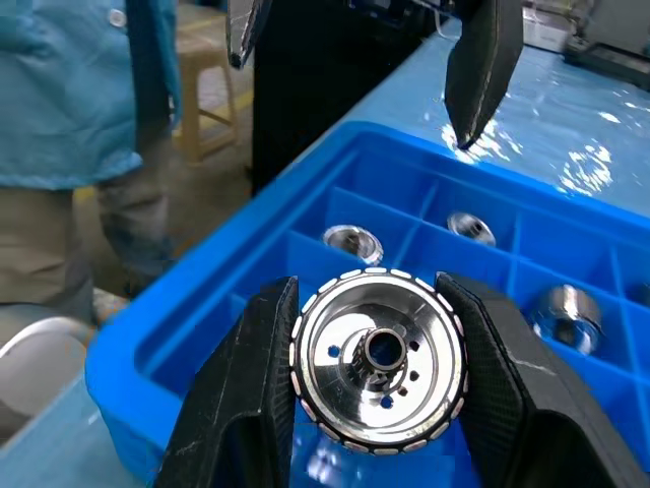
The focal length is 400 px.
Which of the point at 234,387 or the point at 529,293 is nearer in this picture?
the point at 234,387

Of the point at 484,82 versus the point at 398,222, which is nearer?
the point at 484,82

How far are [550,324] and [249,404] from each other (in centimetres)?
18.1

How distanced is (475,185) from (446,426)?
20.2 cm

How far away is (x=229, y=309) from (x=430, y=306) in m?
0.095

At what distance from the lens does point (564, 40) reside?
30.37 inches

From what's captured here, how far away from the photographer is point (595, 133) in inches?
19.15

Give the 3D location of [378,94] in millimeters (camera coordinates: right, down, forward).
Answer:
(70, -178, 471)

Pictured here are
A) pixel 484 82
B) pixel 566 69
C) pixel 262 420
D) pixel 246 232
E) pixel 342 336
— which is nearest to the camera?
pixel 262 420

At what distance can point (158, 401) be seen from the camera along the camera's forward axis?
0.108 metres

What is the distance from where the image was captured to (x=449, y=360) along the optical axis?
79 mm

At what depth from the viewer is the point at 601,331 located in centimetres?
18.8

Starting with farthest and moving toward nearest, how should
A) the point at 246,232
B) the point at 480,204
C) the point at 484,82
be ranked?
the point at 480,204, the point at 246,232, the point at 484,82

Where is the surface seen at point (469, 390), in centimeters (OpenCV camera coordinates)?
(3.0, 2.9, 7.8)

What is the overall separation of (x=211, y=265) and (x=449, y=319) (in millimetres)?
96

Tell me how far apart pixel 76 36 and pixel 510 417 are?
559 millimetres

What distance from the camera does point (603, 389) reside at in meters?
0.166

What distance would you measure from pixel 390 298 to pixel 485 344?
23 mm

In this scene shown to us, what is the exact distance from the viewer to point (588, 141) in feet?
1.513

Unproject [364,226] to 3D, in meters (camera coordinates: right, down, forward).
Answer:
(0.026, -0.011, 0.231)

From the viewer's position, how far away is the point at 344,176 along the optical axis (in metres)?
0.253

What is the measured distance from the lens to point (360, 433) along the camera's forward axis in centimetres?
7.2

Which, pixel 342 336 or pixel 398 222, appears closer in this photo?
pixel 342 336
